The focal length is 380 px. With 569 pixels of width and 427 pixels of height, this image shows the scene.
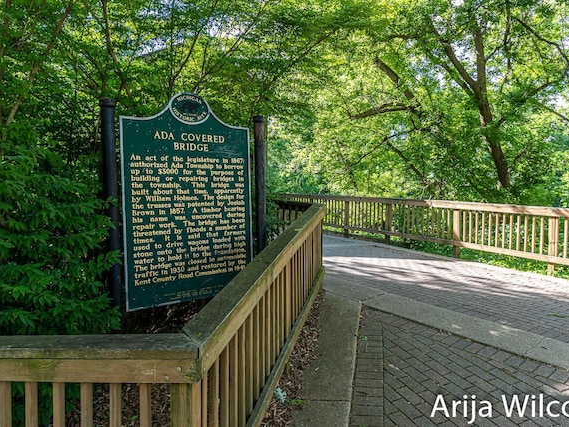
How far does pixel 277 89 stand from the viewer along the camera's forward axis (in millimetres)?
5227

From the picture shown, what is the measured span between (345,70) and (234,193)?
9.92m

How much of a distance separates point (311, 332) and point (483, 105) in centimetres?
1025

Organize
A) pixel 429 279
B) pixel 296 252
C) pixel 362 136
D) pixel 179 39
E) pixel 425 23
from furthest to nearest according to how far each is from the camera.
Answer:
pixel 362 136 → pixel 425 23 → pixel 429 279 → pixel 179 39 → pixel 296 252

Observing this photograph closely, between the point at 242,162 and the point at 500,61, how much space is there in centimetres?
1155

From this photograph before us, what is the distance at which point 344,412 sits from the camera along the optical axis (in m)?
2.49

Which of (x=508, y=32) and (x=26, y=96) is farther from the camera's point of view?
(x=508, y=32)

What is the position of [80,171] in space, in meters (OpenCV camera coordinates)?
(-1.47, -0.30, 2.78)

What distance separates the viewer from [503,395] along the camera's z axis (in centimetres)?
270

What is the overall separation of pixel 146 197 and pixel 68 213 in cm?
63

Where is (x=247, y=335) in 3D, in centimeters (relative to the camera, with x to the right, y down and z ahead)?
(-20, 68, 213)

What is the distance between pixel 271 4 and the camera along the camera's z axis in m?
4.56

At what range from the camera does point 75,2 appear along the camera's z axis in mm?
3122

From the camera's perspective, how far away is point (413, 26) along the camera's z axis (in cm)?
1020

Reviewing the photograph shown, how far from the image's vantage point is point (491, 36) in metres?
11.0

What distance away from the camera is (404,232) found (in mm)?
8826

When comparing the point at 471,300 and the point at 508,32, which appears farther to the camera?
the point at 508,32

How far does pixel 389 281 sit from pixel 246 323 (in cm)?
412

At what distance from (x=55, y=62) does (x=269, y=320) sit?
107 inches

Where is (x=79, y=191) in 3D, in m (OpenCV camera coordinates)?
(-1.28, -0.14, 2.42)

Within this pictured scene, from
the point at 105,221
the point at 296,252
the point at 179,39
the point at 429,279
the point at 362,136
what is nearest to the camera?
the point at 105,221

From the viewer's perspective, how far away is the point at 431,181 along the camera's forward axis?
13.0m

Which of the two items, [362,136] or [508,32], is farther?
[362,136]
